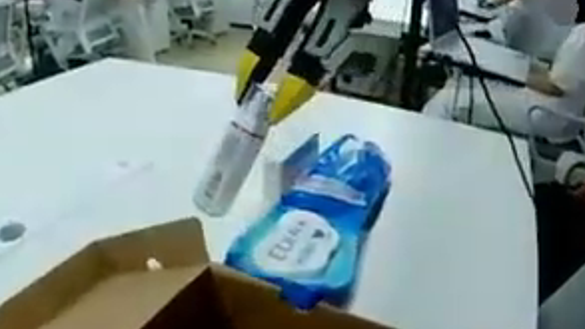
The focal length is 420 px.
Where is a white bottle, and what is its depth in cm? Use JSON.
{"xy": [234, 156], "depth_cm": 35.2}
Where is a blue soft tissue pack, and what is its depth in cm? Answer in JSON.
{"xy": [306, 244], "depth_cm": 42.2}
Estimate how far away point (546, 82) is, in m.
1.272
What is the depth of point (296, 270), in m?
0.387
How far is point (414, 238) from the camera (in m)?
0.471
